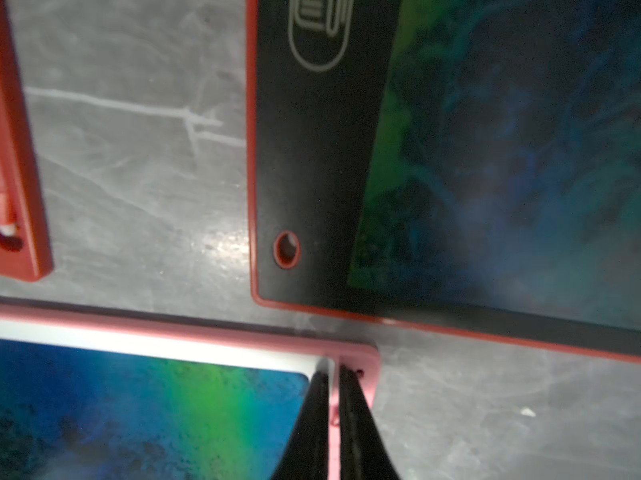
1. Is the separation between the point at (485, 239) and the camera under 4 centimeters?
No
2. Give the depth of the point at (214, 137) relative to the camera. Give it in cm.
7.0 centimeters
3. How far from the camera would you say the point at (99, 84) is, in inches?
2.6 inches
